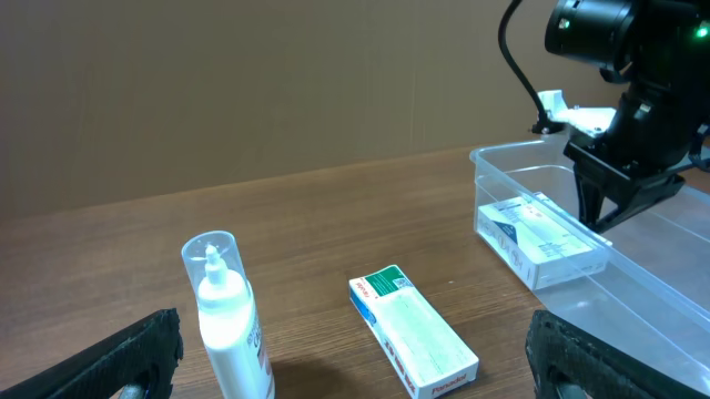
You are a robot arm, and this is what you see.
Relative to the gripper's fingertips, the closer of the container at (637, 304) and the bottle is the bottle.
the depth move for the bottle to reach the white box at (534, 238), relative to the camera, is farther
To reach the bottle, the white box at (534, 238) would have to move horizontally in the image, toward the left.
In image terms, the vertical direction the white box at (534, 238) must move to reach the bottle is down.
